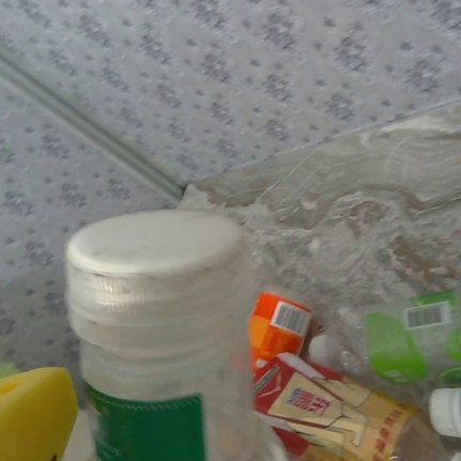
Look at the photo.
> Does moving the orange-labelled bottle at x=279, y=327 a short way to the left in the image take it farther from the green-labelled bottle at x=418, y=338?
yes
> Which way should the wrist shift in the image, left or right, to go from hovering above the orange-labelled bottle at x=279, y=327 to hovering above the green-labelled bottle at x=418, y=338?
right
